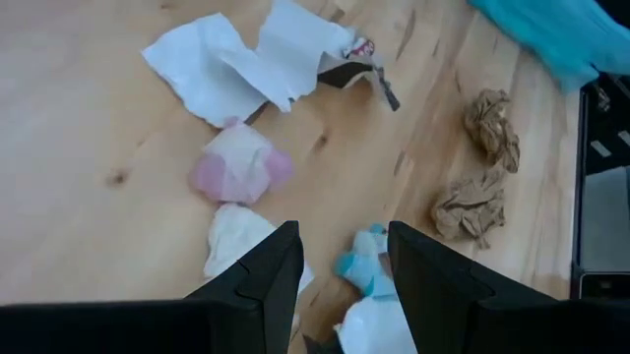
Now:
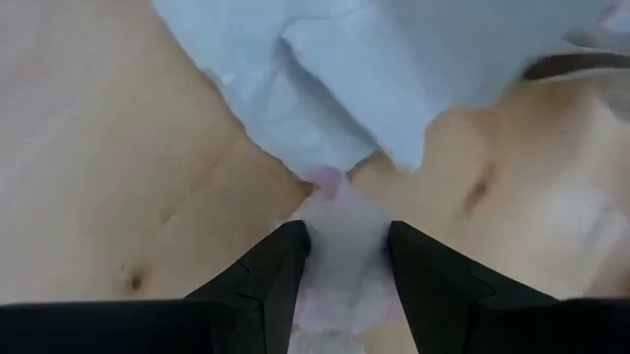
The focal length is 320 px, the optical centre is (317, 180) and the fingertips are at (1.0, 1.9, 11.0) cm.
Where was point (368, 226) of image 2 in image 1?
[258, 147]
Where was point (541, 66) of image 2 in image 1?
[336, 74]
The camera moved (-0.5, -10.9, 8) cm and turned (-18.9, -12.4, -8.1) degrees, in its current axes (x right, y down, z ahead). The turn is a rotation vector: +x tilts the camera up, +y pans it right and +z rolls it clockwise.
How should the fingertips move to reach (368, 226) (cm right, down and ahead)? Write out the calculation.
Match in image 1: (258, 147)
Lens distortion: small
With the camera's turn undone = (258, 147) rotated by (18.9, 12.4, 8.1) degrees = (340, 30)
Shift in y = 30 - 226 = -196 px
Pixels from centre = 30 - 180 = -150 px
Depth = (focal length · move down - pixels from centre · move ahead) / shift = (320 · (-10.9) - (-150) · 8) / (-196) = (-3488 - (-1200)) / (-196) = -2288 / (-196) = 11.7 cm
Right of the camera = (x - centre x) · depth / focal length = (368 - 317) · 11.7 / 320 = 1.9 cm
Down from the camera = (y - centre y) · depth / focal length = (226 - 180) · 11.7 / 320 = 1.7 cm
Offset = (right, down, depth) - fingertips = (1.9, 1.7, 11.7) - (1.0, 1.9, 11.0) = (0.9, -0.2, 0.7) cm
If I closed now, would that point be between the fingertips? maybe
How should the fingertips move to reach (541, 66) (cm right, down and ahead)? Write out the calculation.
Match in image 1: (336, 74)
Lens distortion: small
With the camera's turn undone = (336, 74) rotated by (18.9, 12.4, 8.1) degrees = (447, -62)
Shift in y = -62 - 66 = -128 px
Pixels from centre = -62 - 180 = -242 px
Depth = (focal length · move down - pixels from centre · move ahead) / shift = (320 · (-10.9) - (-242) · 8) / (-128) = (-3488 - (-1936)) / (-128) = -1552 / (-128) = 12.1 cm
Right of the camera ≈ 8.6 cm
Down from the camera ≈ -4.4 cm
Offset = (right, down, depth) - fingertips = (8.6, -4.4, 12.1) - (1.0, 1.9, 11.0) = (7.6, -6.3, 1.1) cm
If I closed now, would that point be between the fingertips? no
